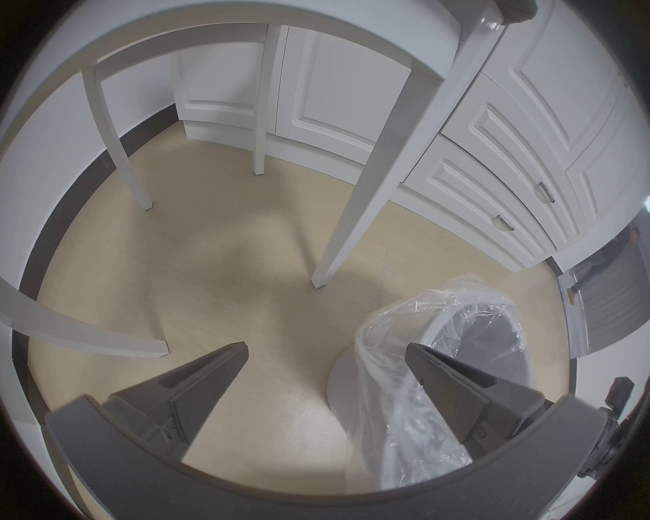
Depth reading at point <346, 121>?
About 14.4in
Would point <460, 257> be farther from the viewpoint than point <407, 269>?
Yes
Between point <414, 232> and point <286, 141>, how far is it?
About 19.0in
For this image, determine the depth of point <286, 141>.
About 18.0in
distance camera point <414, 232>
About 20.2in
